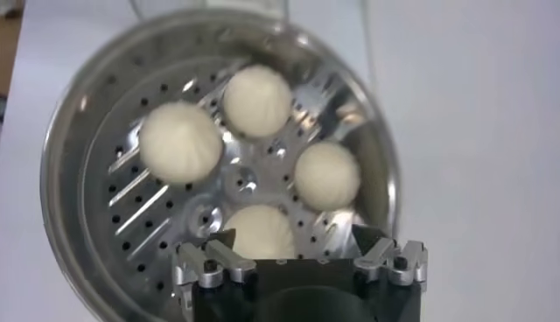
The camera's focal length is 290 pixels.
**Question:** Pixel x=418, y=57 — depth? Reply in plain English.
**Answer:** The range from the camera to pixel x=418, y=57 is 51.9cm.

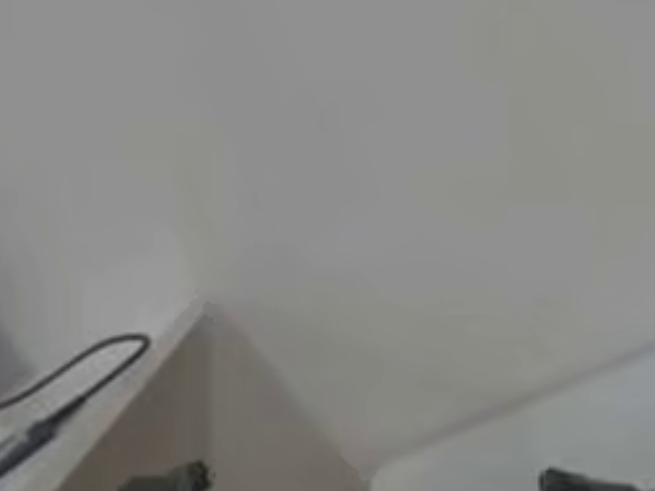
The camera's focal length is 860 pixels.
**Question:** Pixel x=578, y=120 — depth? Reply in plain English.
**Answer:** The range from the camera to pixel x=578, y=120 is 63.4cm.

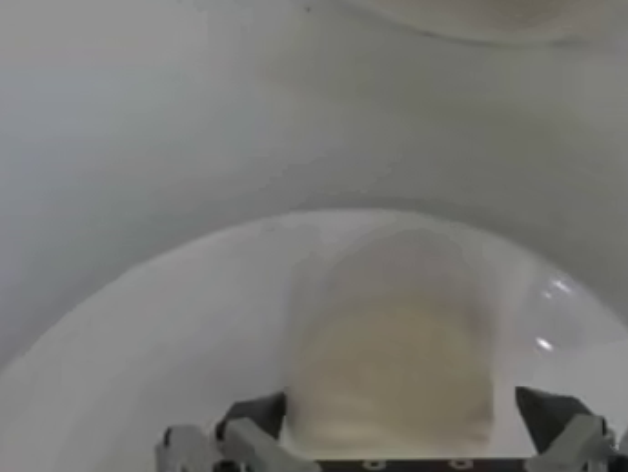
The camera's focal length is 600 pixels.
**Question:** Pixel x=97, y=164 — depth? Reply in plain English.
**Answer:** The range from the camera to pixel x=97, y=164 is 23.0cm.

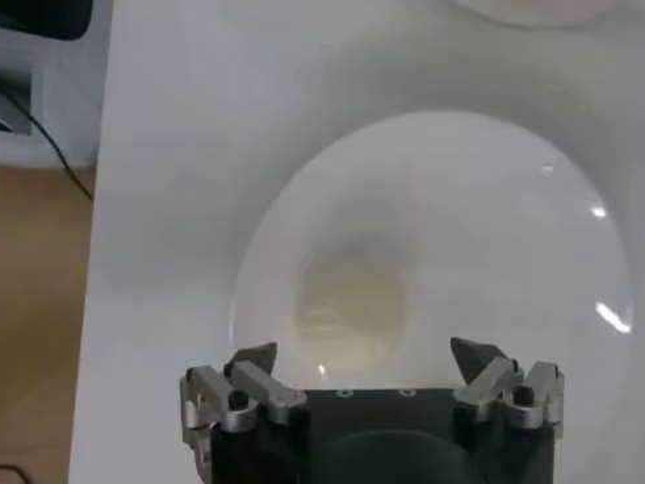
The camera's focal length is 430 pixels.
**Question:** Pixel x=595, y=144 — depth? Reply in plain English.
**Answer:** The range from the camera to pixel x=595, y=144 is 34.7cm.

